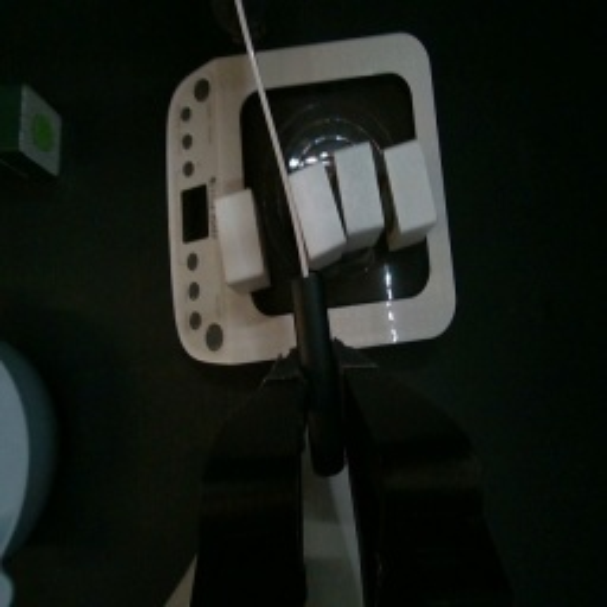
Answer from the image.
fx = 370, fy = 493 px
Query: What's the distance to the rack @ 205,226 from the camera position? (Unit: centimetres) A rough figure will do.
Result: 28
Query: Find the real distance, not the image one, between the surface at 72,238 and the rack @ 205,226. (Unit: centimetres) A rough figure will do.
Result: 12
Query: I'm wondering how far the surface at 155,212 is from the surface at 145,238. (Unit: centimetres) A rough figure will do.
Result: 2
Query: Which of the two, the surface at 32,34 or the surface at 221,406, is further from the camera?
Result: surface at 32,34
